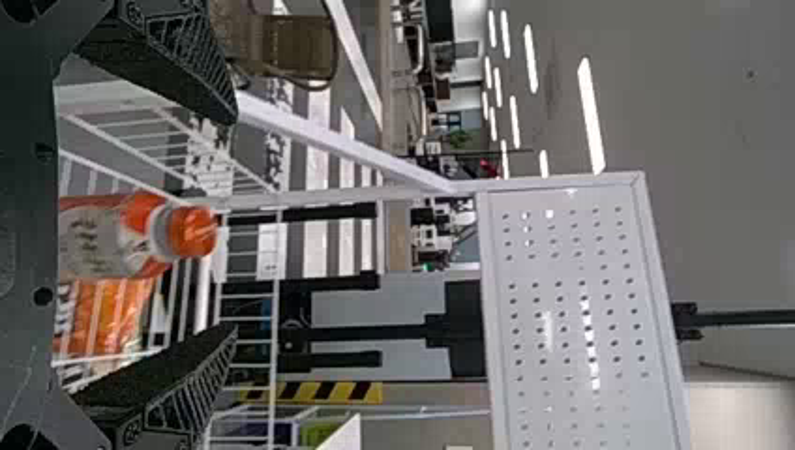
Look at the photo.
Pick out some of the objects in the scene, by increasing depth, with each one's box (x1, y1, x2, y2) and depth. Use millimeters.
- bottle with orange cap: [58, 191, 218, 281], 276 mm
- white perforated metal panel: [478, 178, 688, 450], 425 mm
- brown chair: [208, 0, 339, 92], 1786 mm

